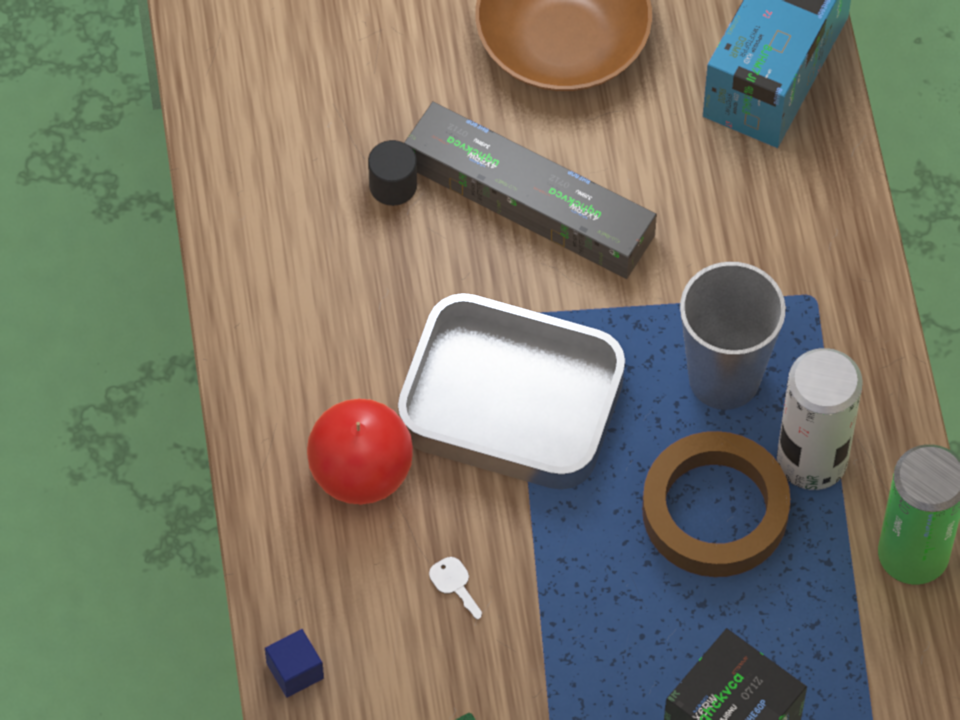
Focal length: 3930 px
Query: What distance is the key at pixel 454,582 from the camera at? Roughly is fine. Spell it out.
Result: Two hundred eighty-nine centimetres
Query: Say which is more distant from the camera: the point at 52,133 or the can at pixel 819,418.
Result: The point at 52,133
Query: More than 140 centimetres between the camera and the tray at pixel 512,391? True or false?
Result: True
